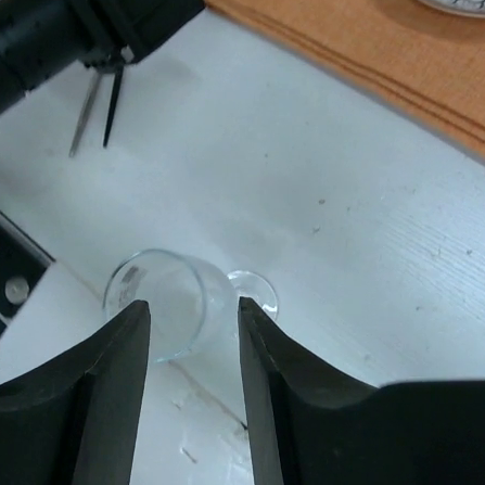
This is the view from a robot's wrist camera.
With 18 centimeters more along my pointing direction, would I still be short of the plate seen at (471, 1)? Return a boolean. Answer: true
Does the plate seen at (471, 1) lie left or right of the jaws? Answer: right
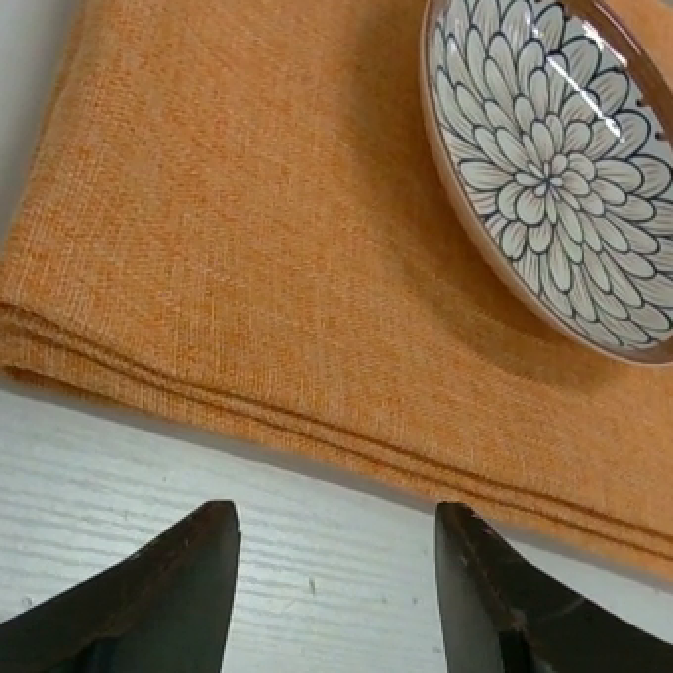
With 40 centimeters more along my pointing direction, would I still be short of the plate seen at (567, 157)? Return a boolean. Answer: false
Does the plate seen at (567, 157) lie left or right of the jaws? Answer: right
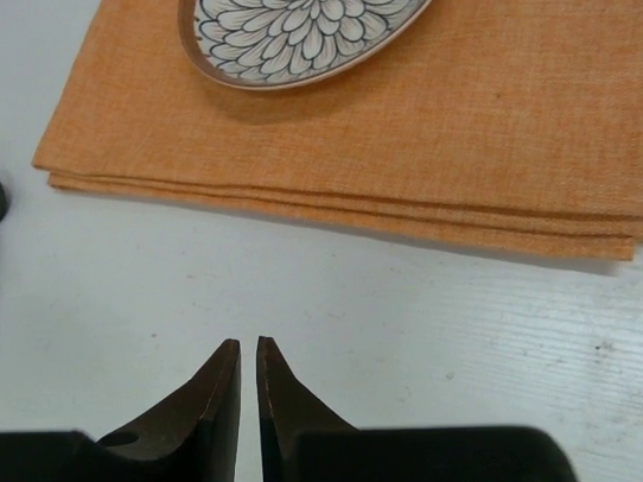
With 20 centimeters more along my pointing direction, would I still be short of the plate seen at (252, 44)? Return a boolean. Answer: true
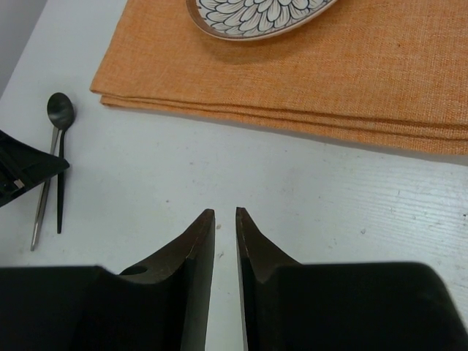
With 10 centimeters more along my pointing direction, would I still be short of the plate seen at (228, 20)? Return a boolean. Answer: true
